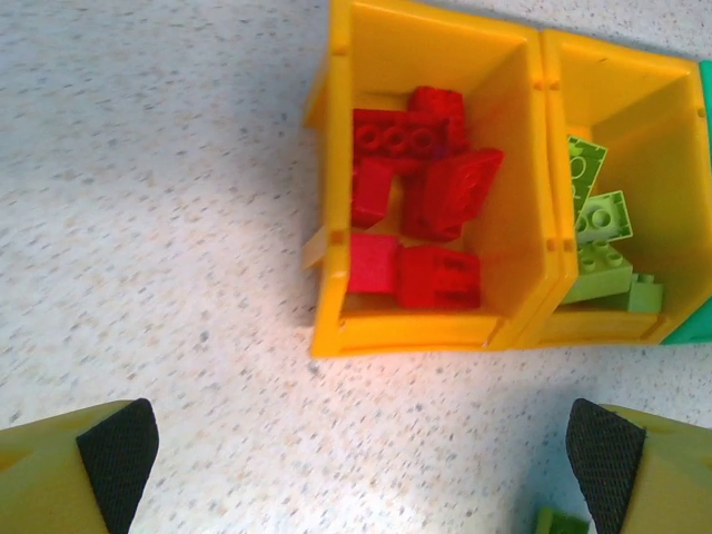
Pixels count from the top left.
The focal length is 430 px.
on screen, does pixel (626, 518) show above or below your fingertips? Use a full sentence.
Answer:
Pixel (626, 518) appears below the fingertips in the image.
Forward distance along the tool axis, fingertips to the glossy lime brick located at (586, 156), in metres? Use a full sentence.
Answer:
Along the tool axis, the glossy lime brick located at (586, 156) sits beyond the tool tip by 0.193m.
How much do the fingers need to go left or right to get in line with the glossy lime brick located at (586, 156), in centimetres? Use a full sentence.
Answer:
The TCP must translate sideways to align with the glossy lime brick located at (586, 156), by 13.3cm right.
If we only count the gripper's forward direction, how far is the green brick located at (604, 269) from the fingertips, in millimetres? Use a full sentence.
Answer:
Ignoring sideways offset, the green brick located at (604, 269) is ahead of the fingertips along the approach axis by 166mm.
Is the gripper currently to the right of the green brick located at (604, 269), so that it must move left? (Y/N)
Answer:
N.
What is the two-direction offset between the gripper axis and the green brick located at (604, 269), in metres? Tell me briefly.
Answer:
Move the gripper 0.146m right and 0.047m down.
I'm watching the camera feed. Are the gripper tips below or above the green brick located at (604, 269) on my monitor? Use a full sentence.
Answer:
In the picture, the gripper tips are below the green brick located at (604, 269).
